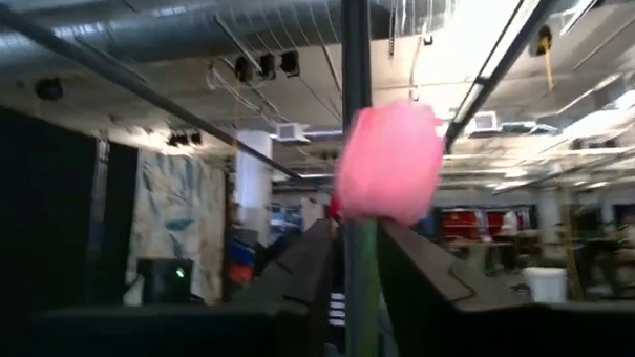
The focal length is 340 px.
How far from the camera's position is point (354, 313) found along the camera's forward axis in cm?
43.7

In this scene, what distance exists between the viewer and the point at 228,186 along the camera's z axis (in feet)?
11.426

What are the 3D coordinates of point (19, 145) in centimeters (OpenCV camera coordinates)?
(-154.7, -17.1, 174.5)

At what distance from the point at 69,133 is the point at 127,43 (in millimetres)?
1043

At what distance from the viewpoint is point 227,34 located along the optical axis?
2597 millimetres

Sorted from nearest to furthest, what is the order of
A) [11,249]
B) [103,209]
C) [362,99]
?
[362,99] → [11,249] → [103,209]

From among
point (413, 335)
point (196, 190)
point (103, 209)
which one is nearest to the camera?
point (413, 335)

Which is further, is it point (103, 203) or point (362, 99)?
point (103, 203)

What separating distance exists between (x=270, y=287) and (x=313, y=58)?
3734mm

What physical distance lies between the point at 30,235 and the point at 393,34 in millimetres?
2568

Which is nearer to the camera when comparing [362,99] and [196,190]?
[362,99]

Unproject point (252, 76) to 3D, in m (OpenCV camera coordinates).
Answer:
(-0.711, -1.115, 3.718)

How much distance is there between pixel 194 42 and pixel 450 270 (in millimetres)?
2984

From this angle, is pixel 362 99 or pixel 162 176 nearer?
pixel 362 99

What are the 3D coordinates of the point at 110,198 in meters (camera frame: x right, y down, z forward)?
(-1.350, 0.134, 2.207)

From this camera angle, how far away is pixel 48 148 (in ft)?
6.173

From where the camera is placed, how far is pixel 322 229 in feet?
0.314

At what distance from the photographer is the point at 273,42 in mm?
2689

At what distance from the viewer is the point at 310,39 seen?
2.613m

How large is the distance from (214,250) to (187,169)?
77.3cm

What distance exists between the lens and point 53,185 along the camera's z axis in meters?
1.872

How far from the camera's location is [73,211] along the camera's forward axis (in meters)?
1.956

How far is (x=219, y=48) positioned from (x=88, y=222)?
63.71 inches
